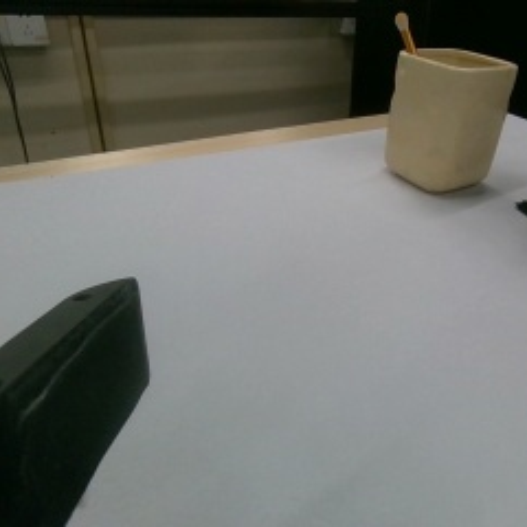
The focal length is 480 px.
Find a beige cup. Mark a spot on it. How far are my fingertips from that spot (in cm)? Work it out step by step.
Where the fingertips would meet: at (364, 295), depth ~ 11.4 cm
Beige cup: at (453, 82), depth ~ 37.6 cm
Forward = object depth - fingertip depth = 37.6 - 11.4 = 26.2 cm
Right of the fingertips ~ 9.3 cm
Down from the fingertips ~ -15.2 cm
Distance = sqrt(forward**2 + right**2 + down**2) = sqrt(26.2**2 + 9.3**2 + (-15.2)**2) = 31.7 cm
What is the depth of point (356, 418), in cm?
21.9
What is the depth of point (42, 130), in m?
1.33
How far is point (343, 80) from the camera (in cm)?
184.4
